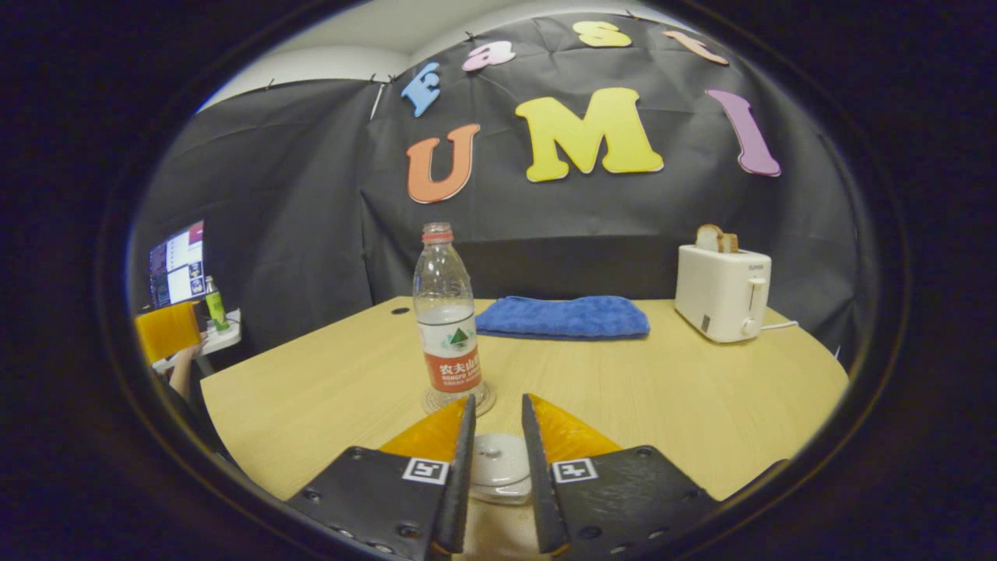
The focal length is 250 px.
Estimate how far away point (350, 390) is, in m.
0.27
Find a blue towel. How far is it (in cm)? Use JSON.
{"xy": [593, 318], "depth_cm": 43.0}
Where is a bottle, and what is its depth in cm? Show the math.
Location: (441, 281)
Endpoints: (417, 320), (474, 312)
Apparent size = sqrt((474 - 417)**2 + (320 - 312)**2) = 58 px
Physical size ~ 5.0 cm
Depth = focal length * physical size / apparent size = 250 * 5.0 / 58 = 21.6 cm
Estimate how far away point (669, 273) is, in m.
0.48
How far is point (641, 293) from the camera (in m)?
0.53
